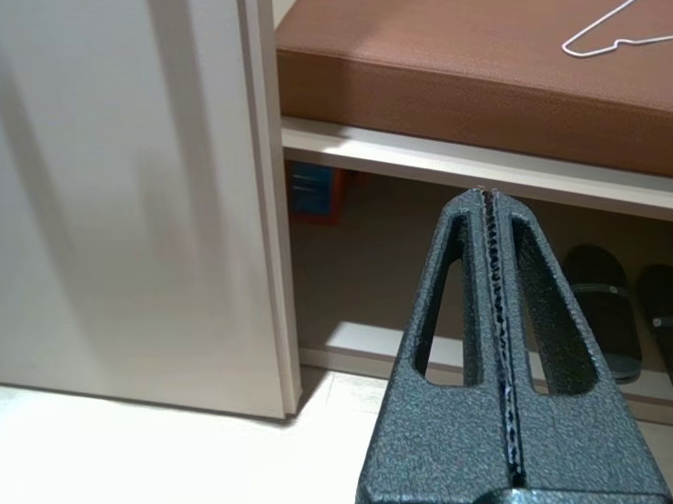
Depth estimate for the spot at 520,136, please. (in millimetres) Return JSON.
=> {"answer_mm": 634}
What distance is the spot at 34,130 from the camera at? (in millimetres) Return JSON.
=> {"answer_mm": 597}
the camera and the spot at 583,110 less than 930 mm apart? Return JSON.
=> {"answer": true}
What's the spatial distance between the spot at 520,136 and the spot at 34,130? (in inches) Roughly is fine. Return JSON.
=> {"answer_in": 19}
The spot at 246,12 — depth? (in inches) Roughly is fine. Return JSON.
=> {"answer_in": 19}
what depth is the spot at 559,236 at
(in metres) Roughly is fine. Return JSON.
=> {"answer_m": 1.04}
